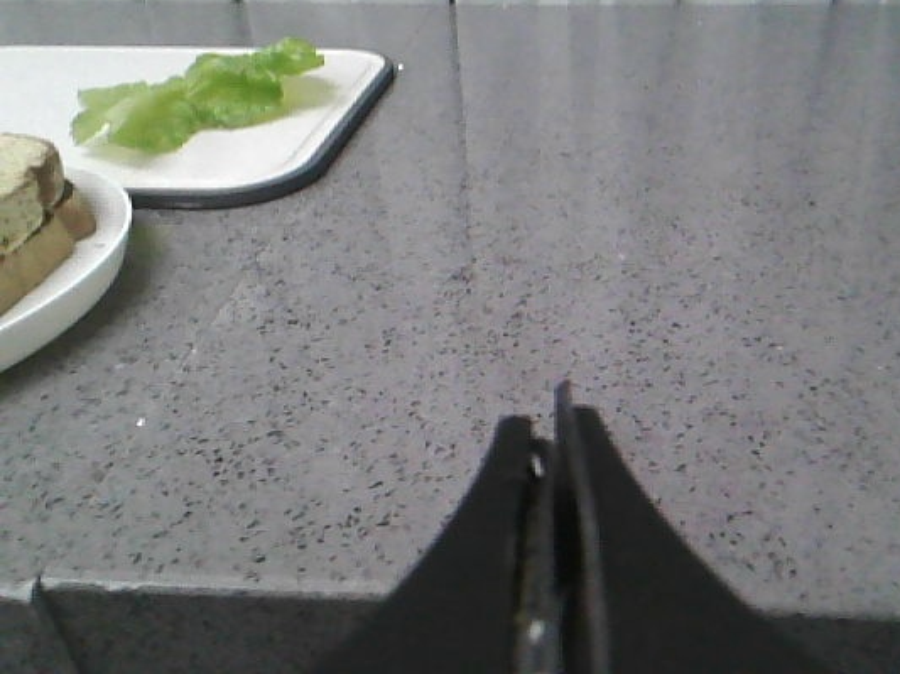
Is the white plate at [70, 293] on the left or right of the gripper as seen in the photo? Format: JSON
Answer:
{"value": "left"}
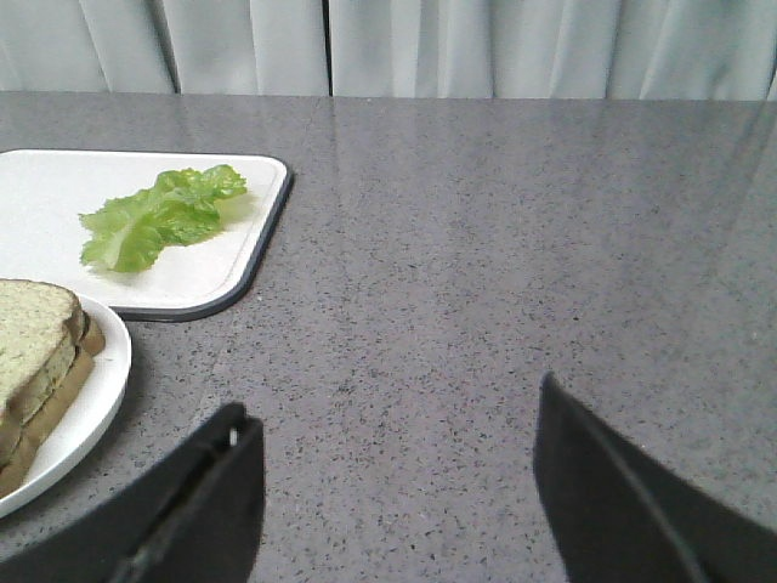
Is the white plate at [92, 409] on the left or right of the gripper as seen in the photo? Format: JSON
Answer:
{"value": "left"}
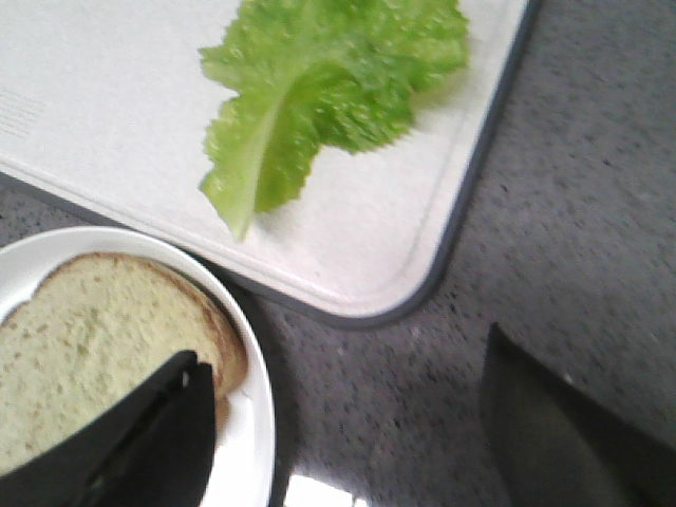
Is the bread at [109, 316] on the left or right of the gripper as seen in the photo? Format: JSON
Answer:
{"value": "left"}
